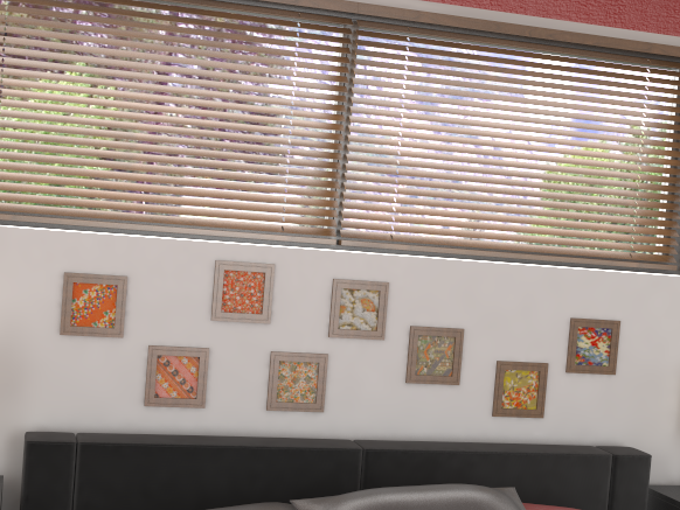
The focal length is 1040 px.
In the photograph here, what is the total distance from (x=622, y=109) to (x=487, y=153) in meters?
0.64

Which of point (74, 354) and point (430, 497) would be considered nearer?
point (430, 497)

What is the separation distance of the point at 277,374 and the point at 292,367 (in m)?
0.06

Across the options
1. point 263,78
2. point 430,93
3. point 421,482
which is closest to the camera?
point 421,482

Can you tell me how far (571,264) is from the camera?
4.13 m

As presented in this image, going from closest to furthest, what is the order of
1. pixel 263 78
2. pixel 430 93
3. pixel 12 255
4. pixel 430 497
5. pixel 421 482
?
pixel 430 497 < pixel 12 255 < pixel 421 482 < pixel 263 78 < pixel 430 93

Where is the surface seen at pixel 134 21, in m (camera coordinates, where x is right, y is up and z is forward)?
(-0.71, 0.81, 3.58)

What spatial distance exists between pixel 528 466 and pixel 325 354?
80 centimetres

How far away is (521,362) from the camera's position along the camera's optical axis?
12.2 feet

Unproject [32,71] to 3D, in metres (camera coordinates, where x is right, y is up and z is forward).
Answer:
(-1.04, 0.62, 3.48)

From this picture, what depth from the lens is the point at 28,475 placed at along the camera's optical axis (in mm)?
3077

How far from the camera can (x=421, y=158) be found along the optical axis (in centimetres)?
388

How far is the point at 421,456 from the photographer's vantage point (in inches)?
136

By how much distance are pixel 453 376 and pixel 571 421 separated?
1.66 feet

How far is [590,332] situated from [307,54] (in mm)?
1441

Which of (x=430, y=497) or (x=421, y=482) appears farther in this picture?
(x=421, y=482)

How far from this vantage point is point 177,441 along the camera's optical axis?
322cm

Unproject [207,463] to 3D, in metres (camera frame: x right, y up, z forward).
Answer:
(-0.42, -0.66, 3.23)

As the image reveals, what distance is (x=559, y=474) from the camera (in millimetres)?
3596

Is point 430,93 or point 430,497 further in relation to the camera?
point 430,93

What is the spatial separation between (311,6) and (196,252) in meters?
1.01

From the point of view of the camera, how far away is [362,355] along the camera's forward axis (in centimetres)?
357

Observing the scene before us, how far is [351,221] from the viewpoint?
3842mm
